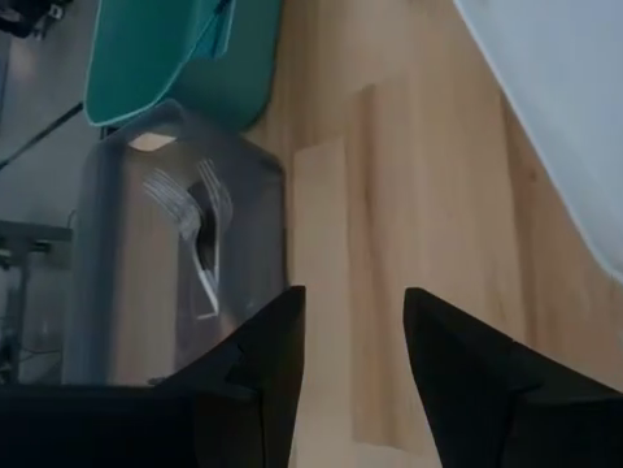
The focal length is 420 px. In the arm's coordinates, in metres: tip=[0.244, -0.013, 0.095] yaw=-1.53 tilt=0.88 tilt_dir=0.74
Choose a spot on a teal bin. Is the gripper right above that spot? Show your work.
Teal bin: pixel (162, 34)
Going straight down, the gripper lands at: (491, 331)
Error right in the picture ≈ -0.239 m
Error up in the picture ≈ 0.263 m
Picture right, in the arm's axes = (cos(yaw), sin(yaw)) = (cos(-1.53), sin(-1.53)) = (0.041, -0.999)
Picture up, in the arm's axes = (-sin(yaw), cos(yaw)) = (0.999, 0.041)
Move = error right × picture right + error up × picture up = -0.239 × (0.041, -0.999) + 0.263 × (0.999, 0.041) = (0.253, 0.250) m
New position = tip + move = (0.244, -0.013) + (0.253, 0.250) = (0.497, 0.237) m
Distance to move = √(0.253² + 0.250²) = 0.356 m
Lined up (within 0.02 m)? 0.356 ≥ 0.02, so no
